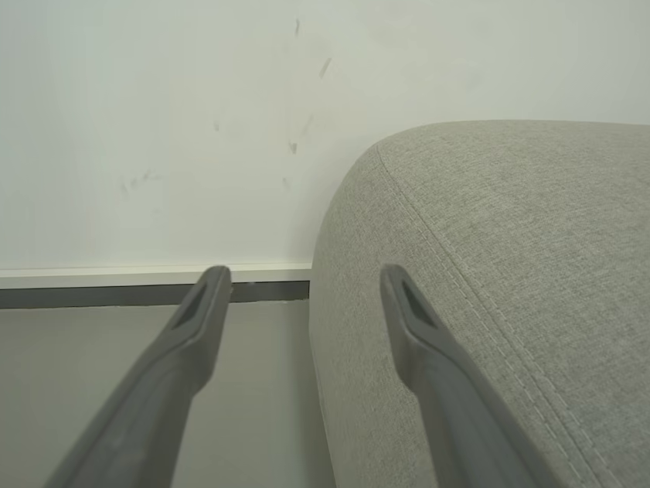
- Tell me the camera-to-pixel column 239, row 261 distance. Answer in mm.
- ~523 millimetres
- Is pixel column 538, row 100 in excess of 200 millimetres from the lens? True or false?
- True
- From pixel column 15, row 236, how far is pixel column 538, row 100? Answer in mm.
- ~662 millimetres
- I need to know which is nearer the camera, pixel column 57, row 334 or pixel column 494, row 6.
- Pixel column 494, row 6
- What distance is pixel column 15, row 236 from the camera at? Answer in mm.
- ~461 millimetres
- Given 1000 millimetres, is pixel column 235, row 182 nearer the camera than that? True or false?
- True
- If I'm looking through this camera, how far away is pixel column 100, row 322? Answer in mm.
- ~512 millimetres
